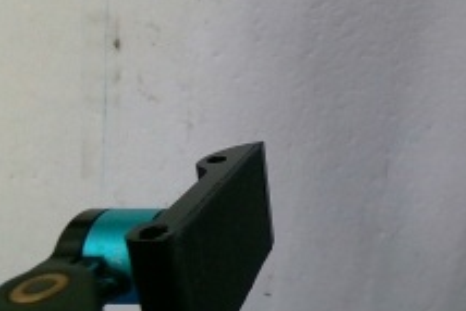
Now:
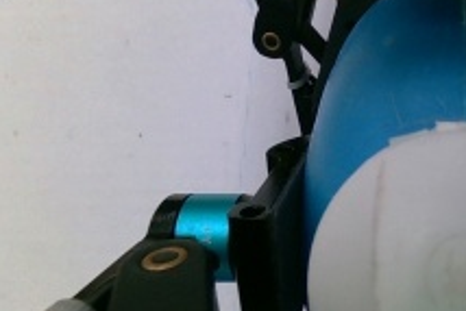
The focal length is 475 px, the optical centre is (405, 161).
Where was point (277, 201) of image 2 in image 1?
on the gripper
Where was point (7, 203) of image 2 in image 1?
out of view
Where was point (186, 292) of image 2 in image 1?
on the gripper
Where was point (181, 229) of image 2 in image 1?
on the gripper
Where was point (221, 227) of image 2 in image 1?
on the gripper
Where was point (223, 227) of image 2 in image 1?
on the gripper
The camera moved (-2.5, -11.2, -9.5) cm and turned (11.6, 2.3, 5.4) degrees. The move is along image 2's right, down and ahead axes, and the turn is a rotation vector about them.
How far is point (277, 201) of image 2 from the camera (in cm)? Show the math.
Match in image 1: it moves with the camera, so can't triangulate
Estimated depth ≈ 8.1 cm
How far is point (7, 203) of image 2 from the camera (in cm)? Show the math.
Match in image 1: out of view, so can't triangulate
Estimated depth ≈ 29.4 cm
